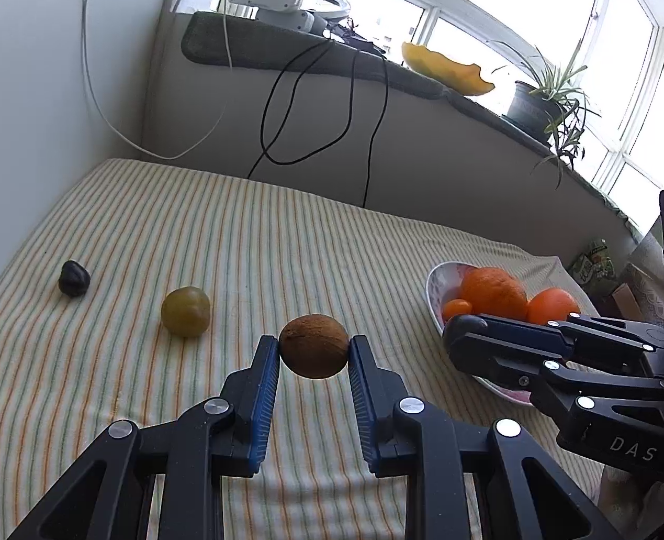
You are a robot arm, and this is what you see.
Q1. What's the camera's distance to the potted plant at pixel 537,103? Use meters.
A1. 0.512

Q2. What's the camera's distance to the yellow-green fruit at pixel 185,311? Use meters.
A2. 0.182

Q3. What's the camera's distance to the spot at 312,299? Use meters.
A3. 0.260

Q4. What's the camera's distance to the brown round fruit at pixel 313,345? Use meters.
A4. 0.111

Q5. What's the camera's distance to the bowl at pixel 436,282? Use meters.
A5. 0.290

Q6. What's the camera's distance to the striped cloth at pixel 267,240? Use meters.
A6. 0.296

